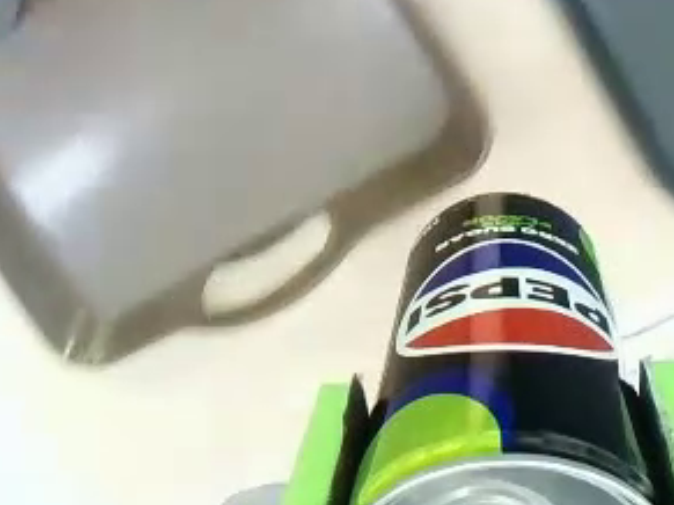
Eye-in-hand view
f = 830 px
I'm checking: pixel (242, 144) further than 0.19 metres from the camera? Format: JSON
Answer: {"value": true}
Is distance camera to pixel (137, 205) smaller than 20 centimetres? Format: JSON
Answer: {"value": false}
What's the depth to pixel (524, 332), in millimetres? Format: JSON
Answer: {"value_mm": 126}
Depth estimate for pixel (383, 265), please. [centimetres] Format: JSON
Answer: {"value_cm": 42.9}
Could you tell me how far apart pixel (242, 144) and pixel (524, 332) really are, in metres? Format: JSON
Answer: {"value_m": 0.306}
